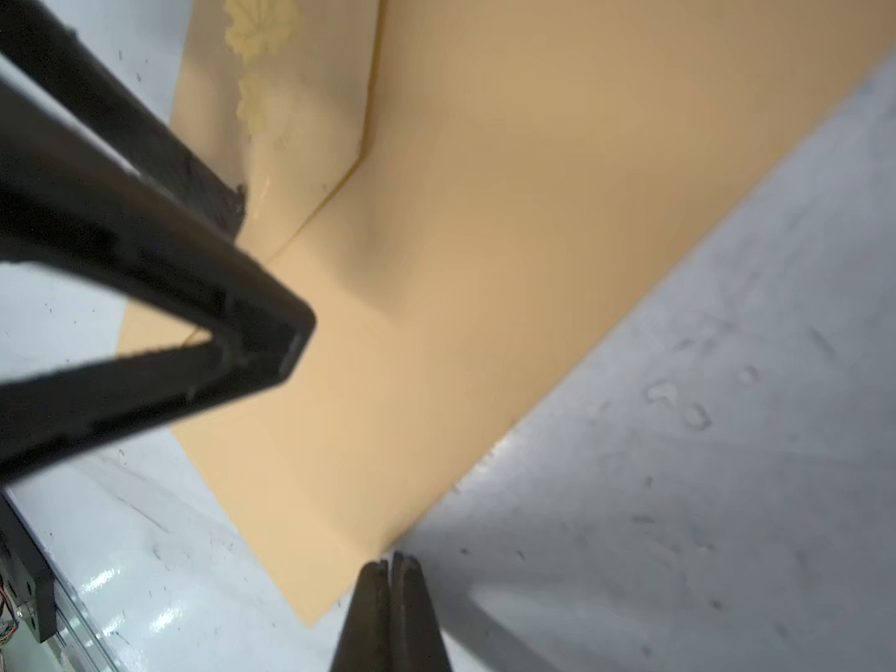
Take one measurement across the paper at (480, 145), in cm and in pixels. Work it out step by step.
Physical size ≈ 5.8 cm
Opposite edges: (380, 44), (635, 302)
Size in pixels = √((635 - 380)² + (302 - 44)²) = 363 px
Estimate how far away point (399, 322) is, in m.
0.082
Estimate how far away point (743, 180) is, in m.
0.050
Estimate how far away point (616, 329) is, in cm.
6.2
